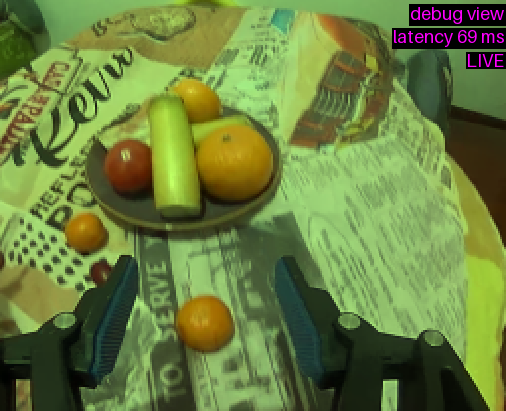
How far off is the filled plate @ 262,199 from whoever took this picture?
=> Approximately 0.256 m
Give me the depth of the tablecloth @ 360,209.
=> Approximately 0.269 m
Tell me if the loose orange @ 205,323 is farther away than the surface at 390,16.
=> Nope
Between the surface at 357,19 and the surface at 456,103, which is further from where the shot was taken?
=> The surface at 456,103
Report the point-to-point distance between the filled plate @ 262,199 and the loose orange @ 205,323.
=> Approximately 0.118 m
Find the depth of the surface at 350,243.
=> Approximately 0.247 m
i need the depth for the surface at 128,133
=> Approximately 0.286 m
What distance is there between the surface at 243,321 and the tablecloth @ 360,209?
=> Approximately 0.147 m
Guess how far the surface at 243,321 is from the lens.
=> Approximately 0.203 m
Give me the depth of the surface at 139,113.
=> Approximately 0.311 m
